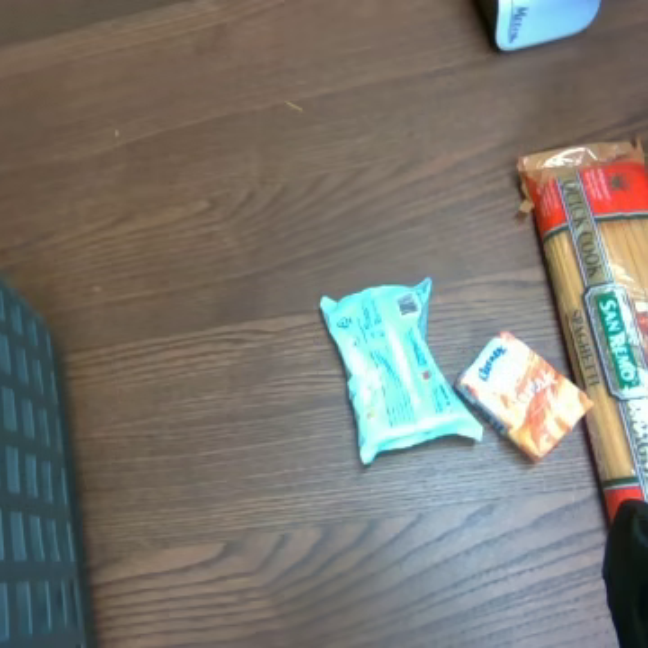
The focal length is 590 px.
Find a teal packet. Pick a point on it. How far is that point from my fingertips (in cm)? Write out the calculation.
Where the fingertips would meet: at (281, 531), depth ≈ 9.5 cm
Teal packet: at (411, 411), depth ≈ 39.1 cm
Ahead = object depth − fingertip depth = 39.1 − 9.5 = 29.6 cm
Right of the fingertips ≈ 8.4 cm
Down from the fingertips ≈ 2.4 cm
Distance = √(ahead² + right² + down²) = √(29.6² + 8.4² + 2.4²) = 30.9 cm
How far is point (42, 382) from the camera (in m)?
0.400
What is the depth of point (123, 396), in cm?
45.9
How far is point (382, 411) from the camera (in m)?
0.397
